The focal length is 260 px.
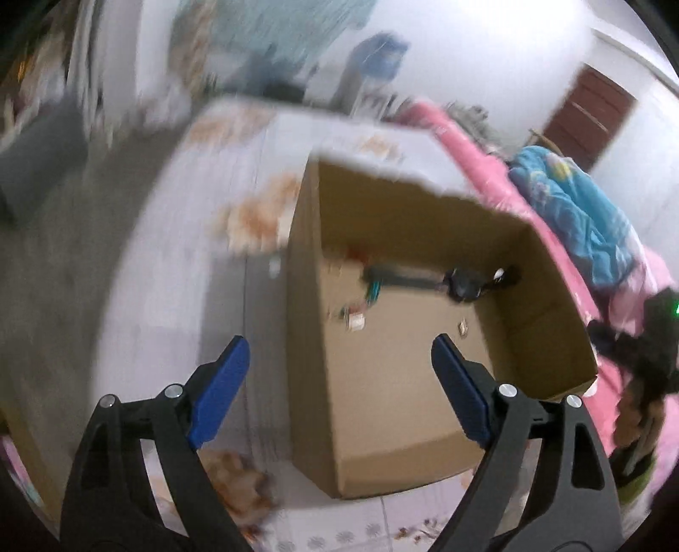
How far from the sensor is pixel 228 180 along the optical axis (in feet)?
0.98

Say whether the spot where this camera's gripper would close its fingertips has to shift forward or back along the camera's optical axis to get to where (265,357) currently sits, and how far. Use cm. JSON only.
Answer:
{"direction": "forward", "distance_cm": 6.8}

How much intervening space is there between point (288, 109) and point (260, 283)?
1.489 feet

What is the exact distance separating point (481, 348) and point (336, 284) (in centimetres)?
19.1

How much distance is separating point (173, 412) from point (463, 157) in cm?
70.9

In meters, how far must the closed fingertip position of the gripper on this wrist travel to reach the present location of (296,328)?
0.05

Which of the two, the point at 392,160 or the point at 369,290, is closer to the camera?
the point at 369,290

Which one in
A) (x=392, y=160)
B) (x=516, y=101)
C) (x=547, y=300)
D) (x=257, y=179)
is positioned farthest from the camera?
(x=516, y=101)

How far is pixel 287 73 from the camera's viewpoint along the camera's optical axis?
1467 mm

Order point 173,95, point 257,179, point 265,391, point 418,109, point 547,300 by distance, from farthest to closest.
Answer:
point 173,95 > point 418,109 > point 257,179 > point 547,300 > point 265,391

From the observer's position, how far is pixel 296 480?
0.481ft

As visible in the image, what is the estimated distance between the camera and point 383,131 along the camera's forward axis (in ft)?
1.85

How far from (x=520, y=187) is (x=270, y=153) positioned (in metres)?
0.69

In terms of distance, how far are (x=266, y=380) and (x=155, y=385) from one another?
9.3 centimetres

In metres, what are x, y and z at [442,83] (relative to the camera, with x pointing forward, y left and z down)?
(1.600, -0.822, -1.520)

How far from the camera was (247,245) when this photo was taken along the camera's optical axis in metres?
0.25

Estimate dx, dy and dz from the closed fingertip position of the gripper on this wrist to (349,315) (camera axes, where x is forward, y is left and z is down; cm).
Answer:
(11.2, -0.8, 0.8)

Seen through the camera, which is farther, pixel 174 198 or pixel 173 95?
pixel 173 95

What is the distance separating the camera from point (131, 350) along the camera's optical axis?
0.15 m

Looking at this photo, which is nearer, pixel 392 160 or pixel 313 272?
pixel 313 272

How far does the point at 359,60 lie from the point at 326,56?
0.24 m

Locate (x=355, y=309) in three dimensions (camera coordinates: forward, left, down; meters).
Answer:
(0.248, -0.014, 0.038)

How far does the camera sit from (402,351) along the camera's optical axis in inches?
9.36

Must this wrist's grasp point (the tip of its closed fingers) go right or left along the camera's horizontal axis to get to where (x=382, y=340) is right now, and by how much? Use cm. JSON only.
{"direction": "right", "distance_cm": 4.0}

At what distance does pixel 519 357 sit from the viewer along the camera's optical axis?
0.837 feet

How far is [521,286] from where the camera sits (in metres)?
0.28

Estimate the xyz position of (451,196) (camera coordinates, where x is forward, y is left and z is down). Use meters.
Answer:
(0.233, -0.108, -0.073)
